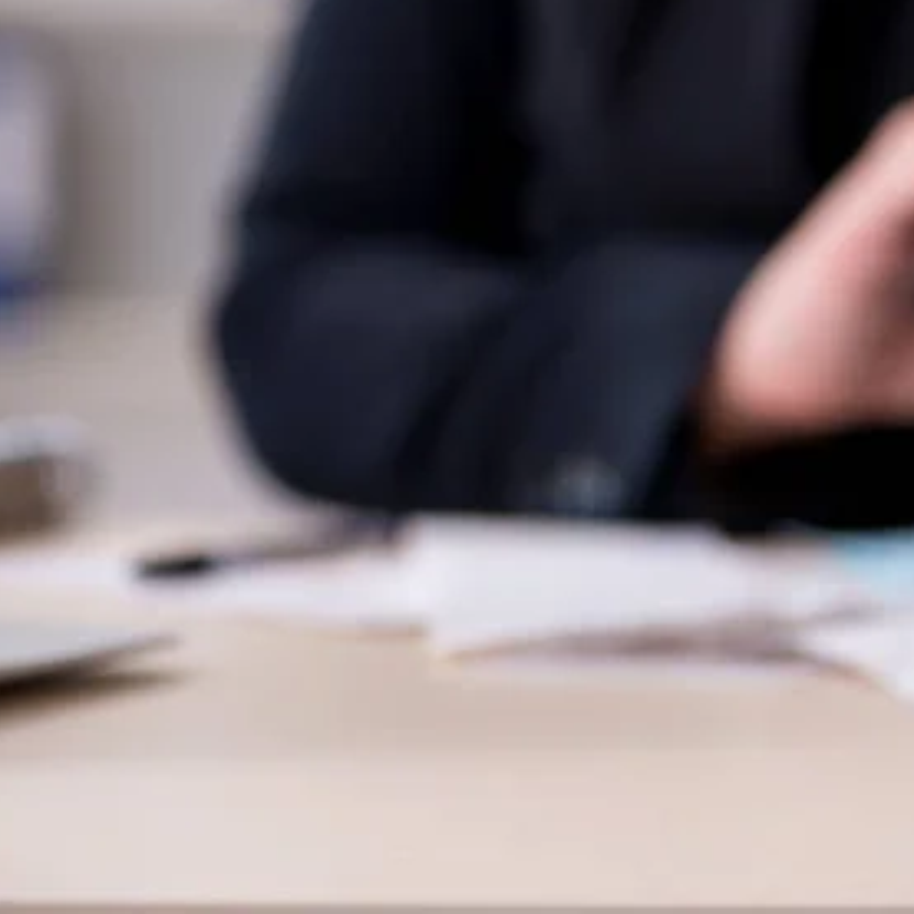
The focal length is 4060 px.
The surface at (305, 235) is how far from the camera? It's 1.59 meters away.
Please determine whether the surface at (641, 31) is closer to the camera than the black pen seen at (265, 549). no
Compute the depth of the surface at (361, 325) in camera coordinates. It's about 1.52 meters away.
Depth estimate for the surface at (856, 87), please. Depth: 1.50 meters.
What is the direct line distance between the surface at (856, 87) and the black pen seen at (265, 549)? Best guess: 0.33 meters.
